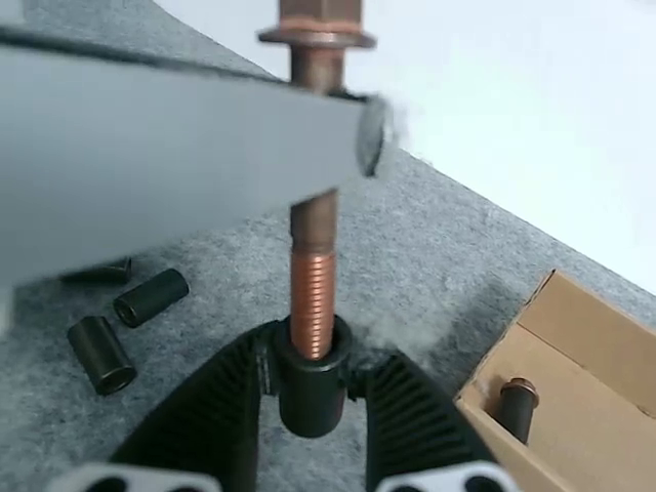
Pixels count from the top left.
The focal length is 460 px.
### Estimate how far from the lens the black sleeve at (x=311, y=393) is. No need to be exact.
Approximately 4 inches.

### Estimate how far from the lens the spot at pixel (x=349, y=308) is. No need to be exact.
Approximately 12 inches.

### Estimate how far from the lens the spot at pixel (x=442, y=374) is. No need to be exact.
Approximately 11 inches.

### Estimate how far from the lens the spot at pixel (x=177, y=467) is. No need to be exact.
Approximately 3 inches.

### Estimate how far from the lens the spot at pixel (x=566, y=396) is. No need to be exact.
Approximately 11 inches.

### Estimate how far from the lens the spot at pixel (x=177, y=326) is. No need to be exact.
Approximately 10 inches.

